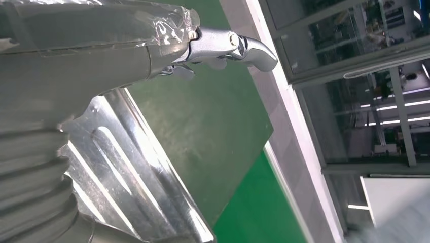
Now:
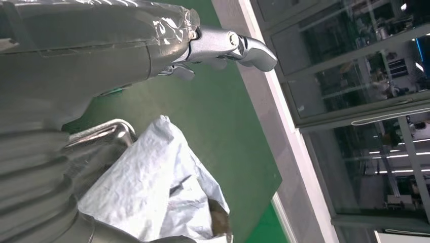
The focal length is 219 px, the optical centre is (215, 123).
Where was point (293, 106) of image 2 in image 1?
[286, 62]
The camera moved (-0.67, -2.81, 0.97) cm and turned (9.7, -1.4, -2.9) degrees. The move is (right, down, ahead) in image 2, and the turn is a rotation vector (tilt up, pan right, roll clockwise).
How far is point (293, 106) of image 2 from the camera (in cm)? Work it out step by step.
Match in image 1: (286, 62)
Lens distortion: small
Corrected for the turn = (286, 62) rotated by (-9.7, 1.4, 2.9) degrees = (292, 104)
Disparity in y = 104 − 106 = -2 px, too small to triangulate
Depth by eye ≈ 256.6 cm
